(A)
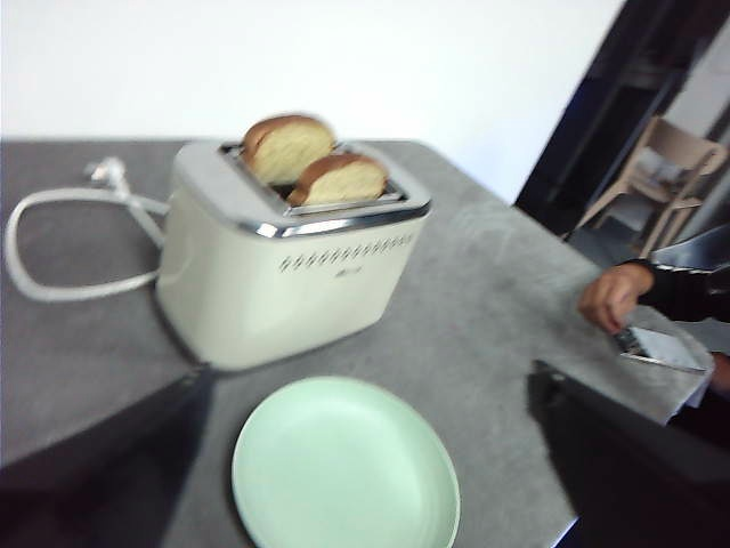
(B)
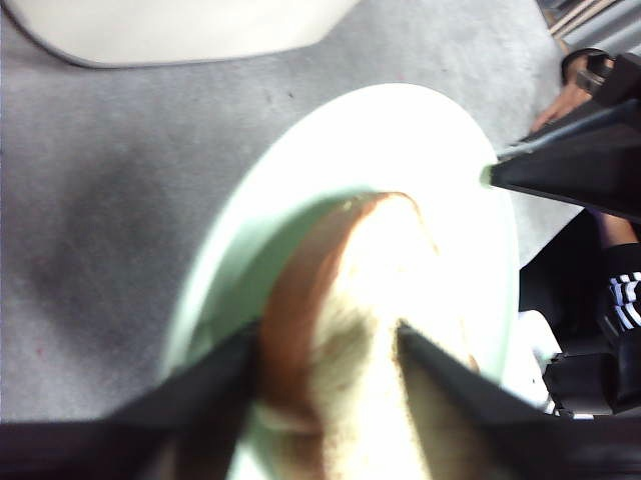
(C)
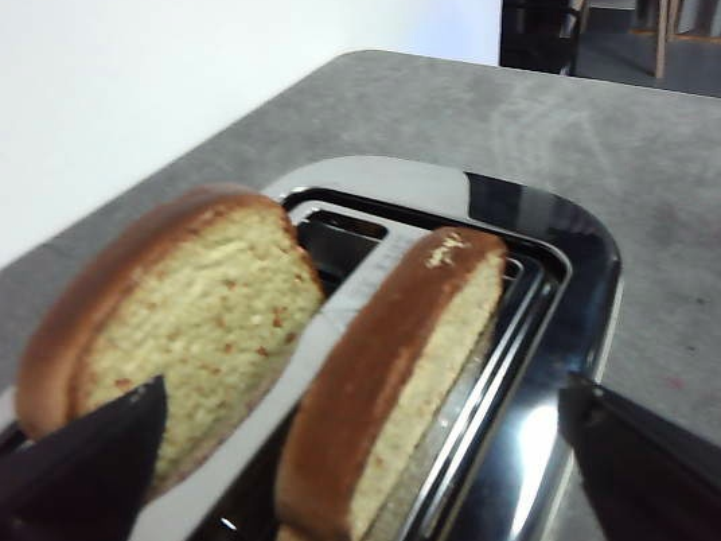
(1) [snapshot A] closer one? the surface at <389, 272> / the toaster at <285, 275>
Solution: the toaster at <285, 275>
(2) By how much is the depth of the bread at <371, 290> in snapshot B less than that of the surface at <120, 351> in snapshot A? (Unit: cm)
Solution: 36.8 cm
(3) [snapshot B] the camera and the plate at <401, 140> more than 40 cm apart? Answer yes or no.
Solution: no
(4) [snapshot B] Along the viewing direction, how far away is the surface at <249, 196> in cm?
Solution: 12.3 cm
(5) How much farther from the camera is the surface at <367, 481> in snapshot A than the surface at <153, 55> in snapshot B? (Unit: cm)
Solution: 17.7 cm
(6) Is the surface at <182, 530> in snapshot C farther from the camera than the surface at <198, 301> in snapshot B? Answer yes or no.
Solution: yes
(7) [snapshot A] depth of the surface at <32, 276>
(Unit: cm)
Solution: 53.3 cm
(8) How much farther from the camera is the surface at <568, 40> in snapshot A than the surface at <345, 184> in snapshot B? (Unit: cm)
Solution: 125.9 cm
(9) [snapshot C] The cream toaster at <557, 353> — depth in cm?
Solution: 18.3 cm
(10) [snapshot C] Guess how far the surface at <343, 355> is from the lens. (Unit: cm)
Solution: 13.8 cm
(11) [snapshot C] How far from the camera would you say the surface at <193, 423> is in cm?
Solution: 17.9 cm
